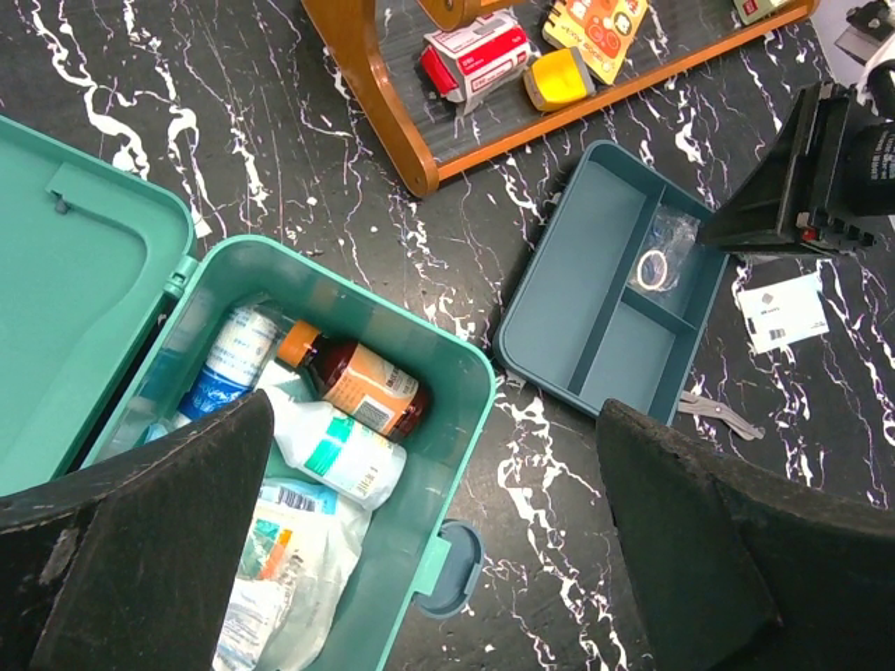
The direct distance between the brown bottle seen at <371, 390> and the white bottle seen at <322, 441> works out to 42 mm.
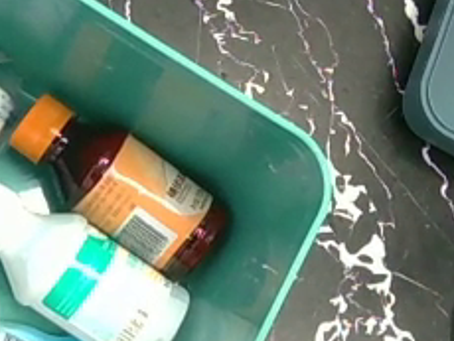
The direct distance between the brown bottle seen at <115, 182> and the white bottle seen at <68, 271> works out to 43 mm.
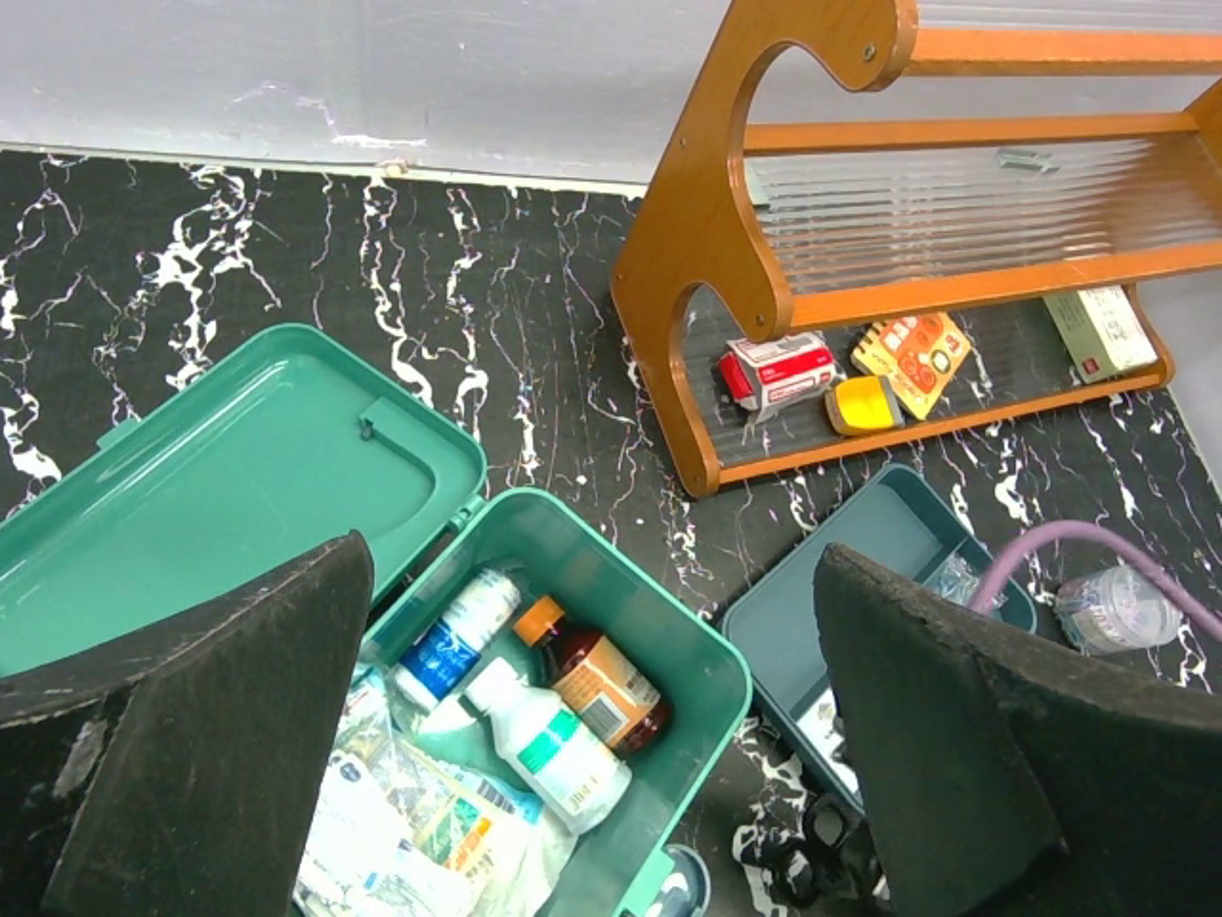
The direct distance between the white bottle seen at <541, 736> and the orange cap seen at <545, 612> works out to 68 mm.
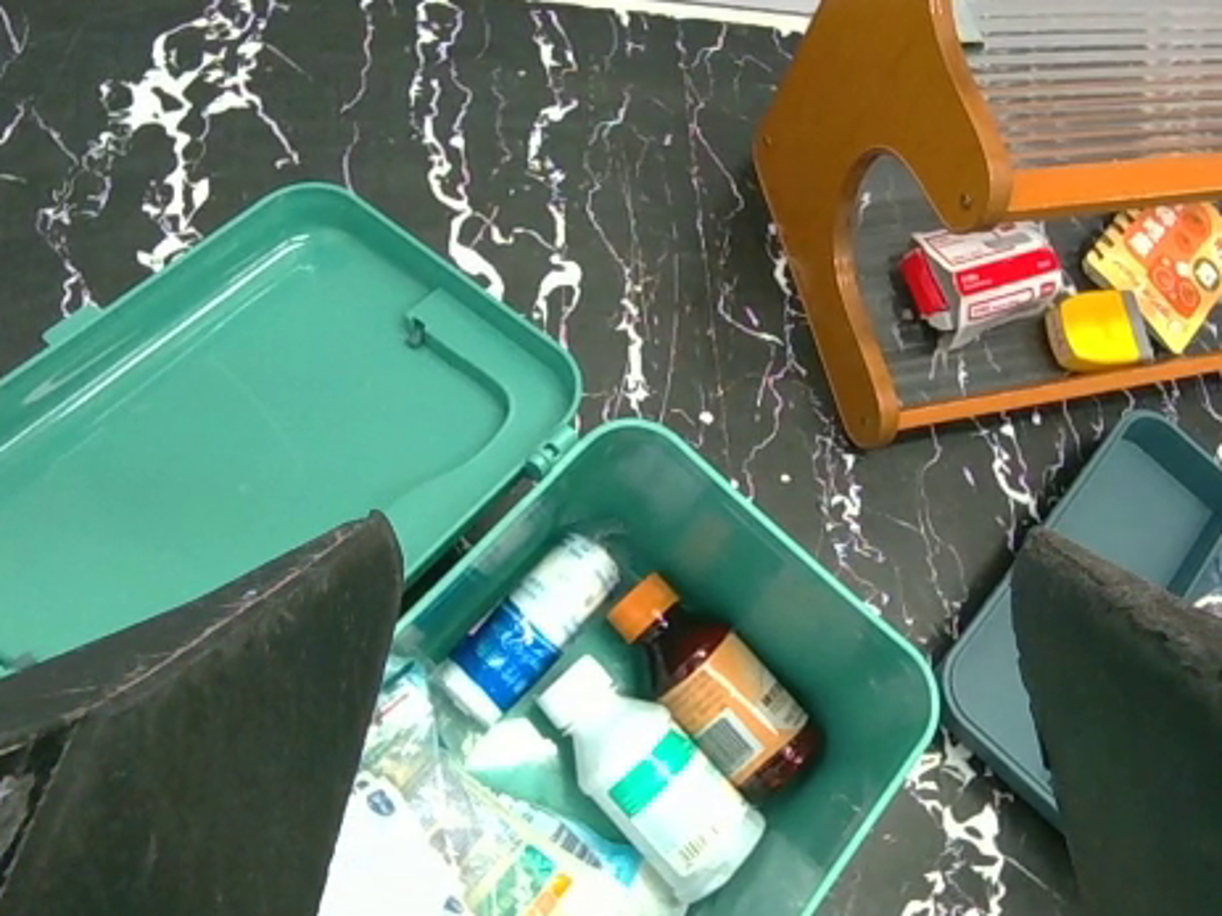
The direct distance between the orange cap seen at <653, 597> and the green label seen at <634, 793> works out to 77 mm.
